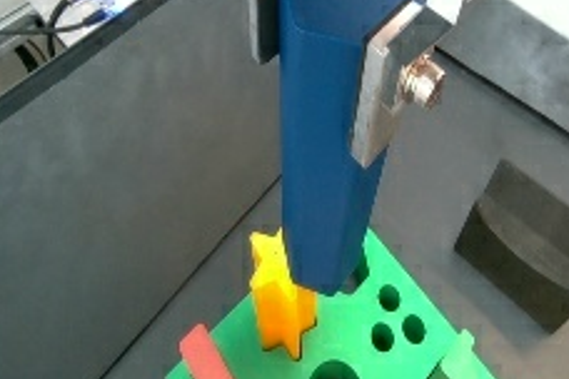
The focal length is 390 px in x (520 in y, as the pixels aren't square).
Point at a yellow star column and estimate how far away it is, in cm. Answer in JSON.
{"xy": [285, 310], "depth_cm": 31.0}
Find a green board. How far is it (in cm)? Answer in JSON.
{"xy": [393, 335], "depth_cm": 37.3}
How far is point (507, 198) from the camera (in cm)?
48.3
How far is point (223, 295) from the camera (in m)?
0.447
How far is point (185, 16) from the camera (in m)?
0.447
